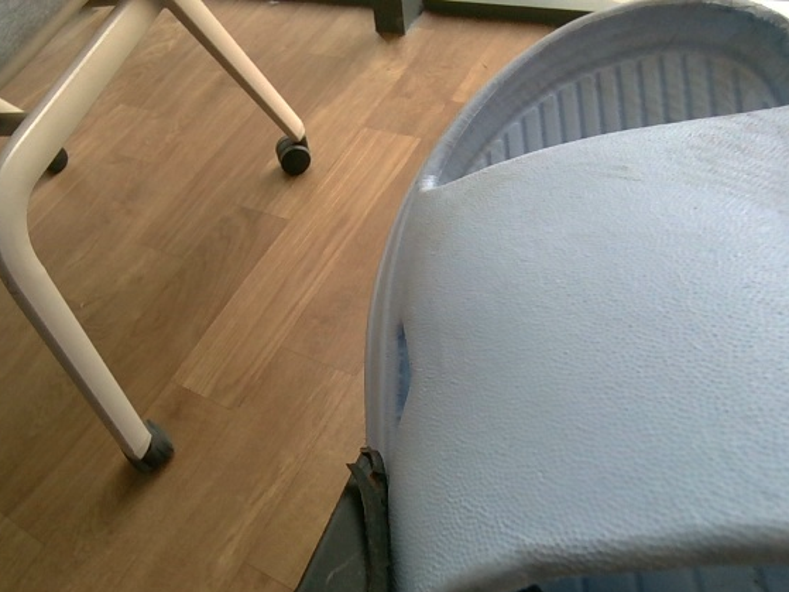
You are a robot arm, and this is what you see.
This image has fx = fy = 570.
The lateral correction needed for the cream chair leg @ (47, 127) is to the left.
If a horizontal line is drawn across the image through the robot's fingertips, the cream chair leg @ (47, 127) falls above it.
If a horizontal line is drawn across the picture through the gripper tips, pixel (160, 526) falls below it.
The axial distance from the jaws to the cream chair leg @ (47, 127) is 37 cm.
